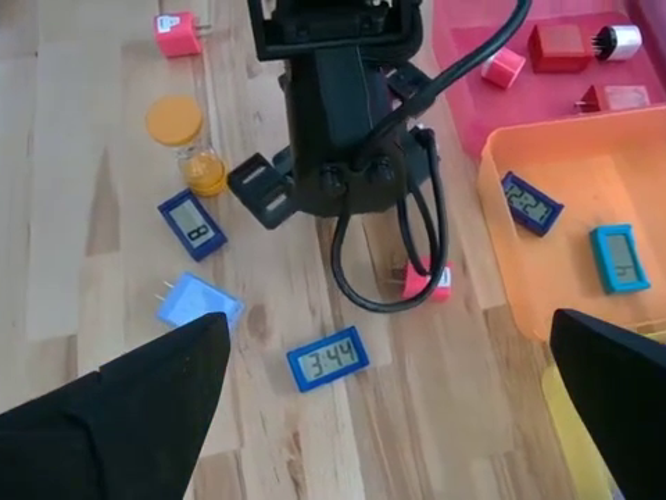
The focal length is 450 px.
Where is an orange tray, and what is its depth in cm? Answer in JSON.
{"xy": [623, 165], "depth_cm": 45.4}
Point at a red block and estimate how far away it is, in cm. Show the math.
Location: (562, 50)
Endpoints: (529, 48), (593, 48)
Span in pixels = 593 - 529 = 64 px
Actual span ~ 6.4 cm
Depth = focal length * actual span / span in pixels = 450 * 6.4 / 64 = 45.0 cm
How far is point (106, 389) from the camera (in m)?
0.066
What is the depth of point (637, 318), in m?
0.403
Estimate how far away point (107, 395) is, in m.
0.065
